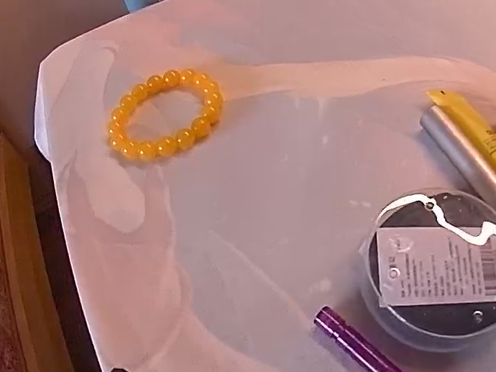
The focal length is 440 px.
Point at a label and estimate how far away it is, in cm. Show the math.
Location: (423, 265)
Edge pixels: (443, 228), (446, 304)
Apparent size = √((446 − 443)² + (304 − 228)²) = 76 px
Real size ≈ 3.4 cm
Depth = focal length × real size ÷ apparent size = 440 × 3.4 ÷ 76 = 19.7 cm
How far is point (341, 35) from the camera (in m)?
0.297
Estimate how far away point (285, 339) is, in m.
0.193
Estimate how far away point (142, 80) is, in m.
0.276
